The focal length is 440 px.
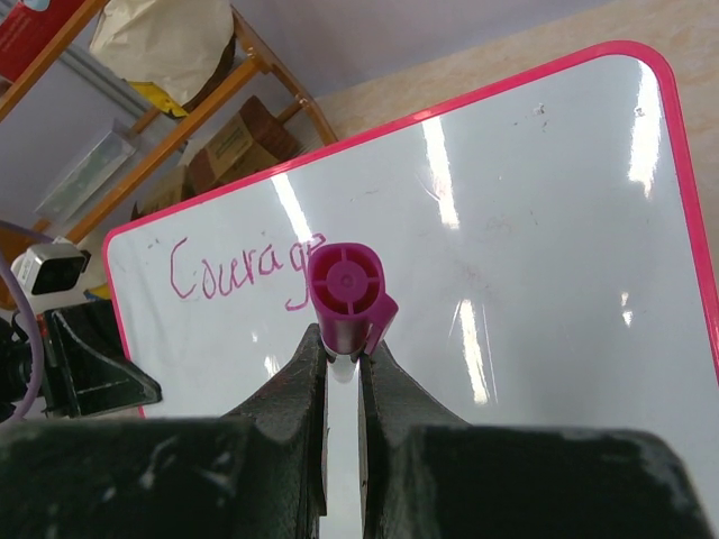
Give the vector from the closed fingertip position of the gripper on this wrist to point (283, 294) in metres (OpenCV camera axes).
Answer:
(-0.047, -0.006, 0.146)

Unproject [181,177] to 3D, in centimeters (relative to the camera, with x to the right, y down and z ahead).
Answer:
(-26.8, -14.4, 66.0)

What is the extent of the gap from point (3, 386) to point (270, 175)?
0.341 meters

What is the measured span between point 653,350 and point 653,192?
0.070 meters

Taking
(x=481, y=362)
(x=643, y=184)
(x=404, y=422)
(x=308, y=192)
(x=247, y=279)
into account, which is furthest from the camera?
(x=247, y=279)

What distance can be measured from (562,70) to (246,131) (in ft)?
1.569

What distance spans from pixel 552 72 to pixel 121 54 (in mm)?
435

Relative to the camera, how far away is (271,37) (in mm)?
634

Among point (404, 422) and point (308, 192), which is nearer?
point (404, 422)

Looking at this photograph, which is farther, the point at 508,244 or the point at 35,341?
the point at 35,341

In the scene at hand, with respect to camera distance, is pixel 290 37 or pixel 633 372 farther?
pixel 290 37

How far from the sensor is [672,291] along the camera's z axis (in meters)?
0.190

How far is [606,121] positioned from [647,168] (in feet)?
0.091

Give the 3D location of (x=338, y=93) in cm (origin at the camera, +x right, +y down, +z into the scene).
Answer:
(-3.1, -26.9, 65.7)

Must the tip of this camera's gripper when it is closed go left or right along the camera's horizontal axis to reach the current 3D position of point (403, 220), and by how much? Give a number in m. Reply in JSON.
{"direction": "right", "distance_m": 0.029}

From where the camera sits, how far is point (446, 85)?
53.0 centimetres

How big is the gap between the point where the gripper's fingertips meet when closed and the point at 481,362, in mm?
113

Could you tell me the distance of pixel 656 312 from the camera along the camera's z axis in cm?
19.4

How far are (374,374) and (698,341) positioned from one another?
166 millimetres

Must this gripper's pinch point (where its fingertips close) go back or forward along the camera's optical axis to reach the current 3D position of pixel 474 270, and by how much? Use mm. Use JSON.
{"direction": "forward", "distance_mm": 82}

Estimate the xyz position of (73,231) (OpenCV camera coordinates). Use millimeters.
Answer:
(-373, -54, 569)

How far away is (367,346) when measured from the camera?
10.2cm

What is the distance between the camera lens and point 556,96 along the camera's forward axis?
20.4 cm

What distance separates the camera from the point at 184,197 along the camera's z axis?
644 millimetres

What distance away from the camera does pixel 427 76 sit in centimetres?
55.9

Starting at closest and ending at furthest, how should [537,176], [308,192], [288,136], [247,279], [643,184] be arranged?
[643,184] → [537,176] → [308,192] → [247,279] → [288,136]

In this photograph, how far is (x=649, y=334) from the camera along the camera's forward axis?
0.196 meters
